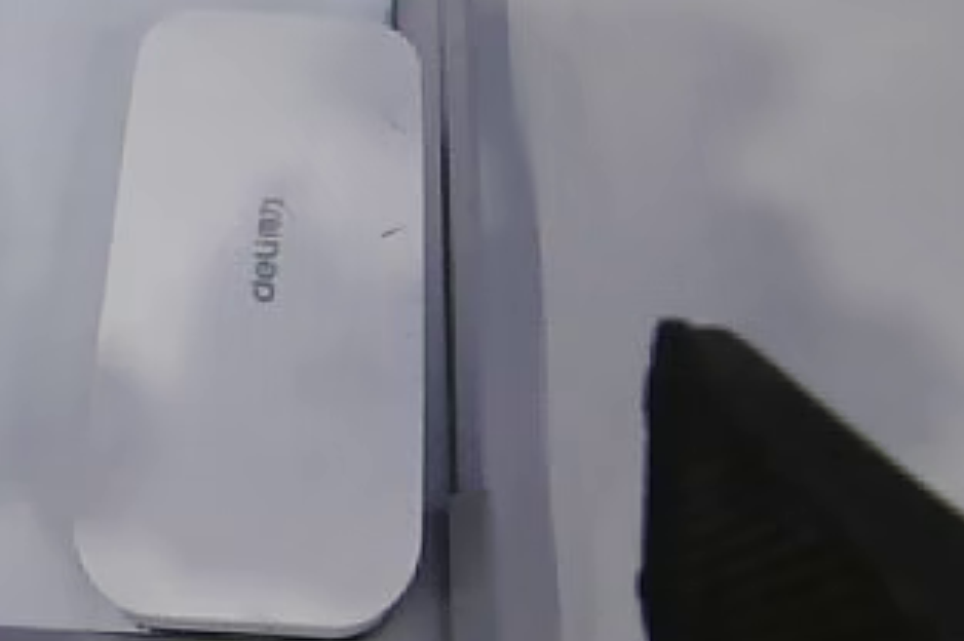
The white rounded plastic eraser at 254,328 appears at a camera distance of 28.6cm.
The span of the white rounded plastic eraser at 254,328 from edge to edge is 6.1cm.
